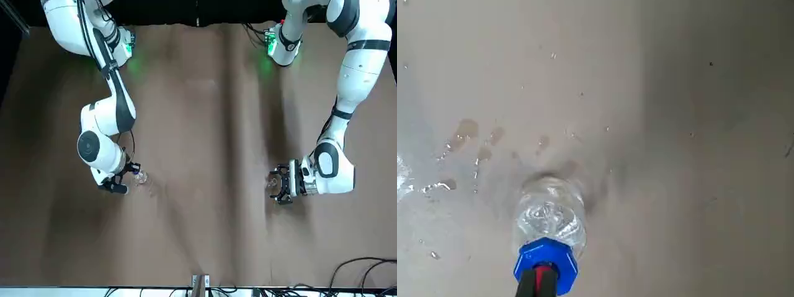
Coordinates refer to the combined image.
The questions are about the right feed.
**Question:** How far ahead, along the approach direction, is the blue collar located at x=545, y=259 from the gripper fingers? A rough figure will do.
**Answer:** 2 centimeters

